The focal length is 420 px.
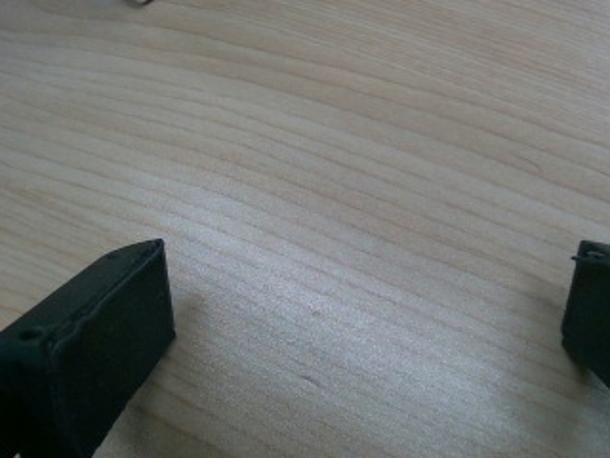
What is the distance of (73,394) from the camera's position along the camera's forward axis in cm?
5.9

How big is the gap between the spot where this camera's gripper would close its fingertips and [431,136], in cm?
4.1

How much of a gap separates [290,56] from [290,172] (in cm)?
4.6

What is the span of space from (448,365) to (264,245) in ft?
0.172

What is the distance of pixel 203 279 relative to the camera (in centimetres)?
10.4

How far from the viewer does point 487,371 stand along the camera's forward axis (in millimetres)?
89

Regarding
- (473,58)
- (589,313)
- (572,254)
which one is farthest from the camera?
(473,58)

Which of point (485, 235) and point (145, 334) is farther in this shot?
point (485, 235)

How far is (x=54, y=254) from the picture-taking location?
0.110 m

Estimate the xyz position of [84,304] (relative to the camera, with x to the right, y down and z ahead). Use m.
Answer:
(-0.033, 0.011, 0.064)

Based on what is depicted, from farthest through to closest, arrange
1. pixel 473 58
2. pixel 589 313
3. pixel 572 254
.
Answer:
pixel 473 58, pixel 572 254, pixel 589 313

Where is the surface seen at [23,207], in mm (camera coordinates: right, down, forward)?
(-76, -6, 117)

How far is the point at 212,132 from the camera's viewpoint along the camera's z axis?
125 millimetres

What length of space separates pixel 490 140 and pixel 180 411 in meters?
0.107

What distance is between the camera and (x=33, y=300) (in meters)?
0.105

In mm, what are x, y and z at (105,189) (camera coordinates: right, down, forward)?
(-55, -11, 118)

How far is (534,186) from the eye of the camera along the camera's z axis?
0.110m

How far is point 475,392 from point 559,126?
0.082m

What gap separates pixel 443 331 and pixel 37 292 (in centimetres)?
9.9

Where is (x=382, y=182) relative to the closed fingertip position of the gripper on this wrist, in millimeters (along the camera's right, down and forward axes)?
(6, -19, 1)

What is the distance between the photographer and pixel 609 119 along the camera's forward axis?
11.8 centimetres

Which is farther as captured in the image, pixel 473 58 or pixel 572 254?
pixel 473 58

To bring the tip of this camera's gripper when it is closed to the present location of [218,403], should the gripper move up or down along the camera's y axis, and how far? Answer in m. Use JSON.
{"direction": "down", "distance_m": 0.031}

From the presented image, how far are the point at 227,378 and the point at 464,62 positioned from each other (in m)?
0.118

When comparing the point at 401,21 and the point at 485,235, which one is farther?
the point at 401,21

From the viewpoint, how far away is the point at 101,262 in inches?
3.01

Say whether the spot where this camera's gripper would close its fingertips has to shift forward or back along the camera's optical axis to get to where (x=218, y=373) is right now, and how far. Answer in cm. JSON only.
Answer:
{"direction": "back", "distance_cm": 1.8}
